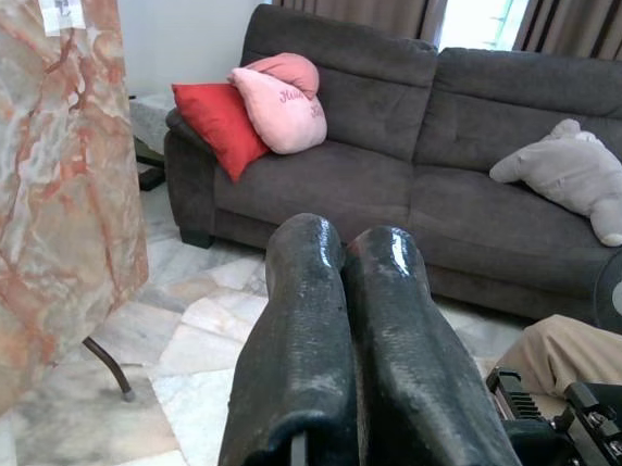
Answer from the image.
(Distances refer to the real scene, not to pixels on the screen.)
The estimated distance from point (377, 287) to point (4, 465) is 120.7 centimeters.
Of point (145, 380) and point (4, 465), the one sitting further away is point (145, 380).
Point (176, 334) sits 135.3 centimeters from the camera.
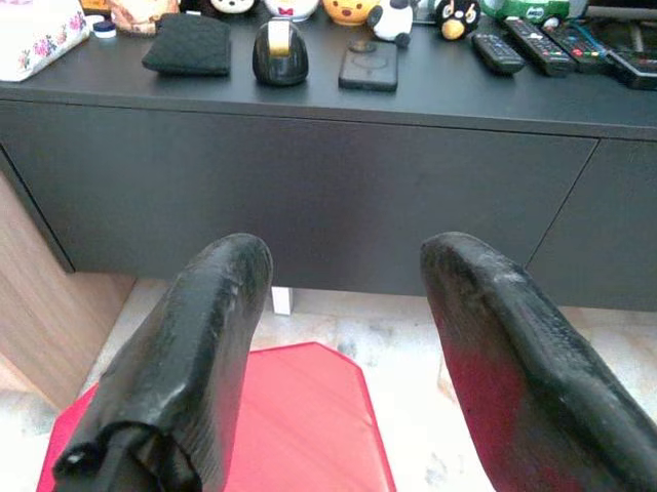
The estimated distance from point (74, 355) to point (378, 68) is 69.5 centimeters.
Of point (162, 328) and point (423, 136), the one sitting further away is point (423, 136).
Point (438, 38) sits 62.1 centimeters from the camera.
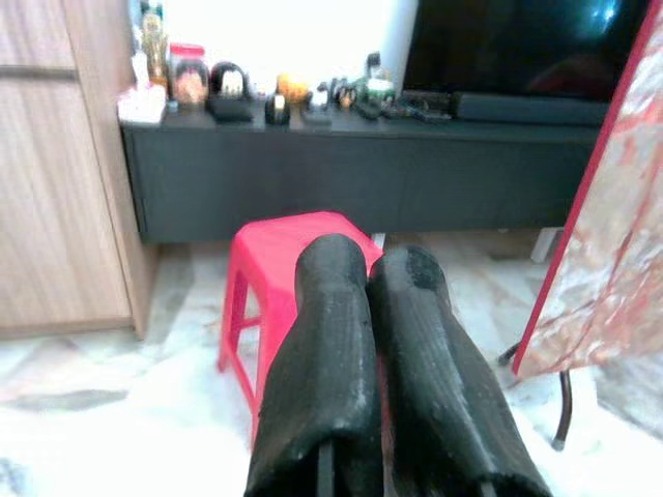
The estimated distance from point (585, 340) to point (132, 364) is 106.9 centimeters.
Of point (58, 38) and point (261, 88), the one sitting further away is point (261, 88).
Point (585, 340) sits 88.6 centimeters from the camera.
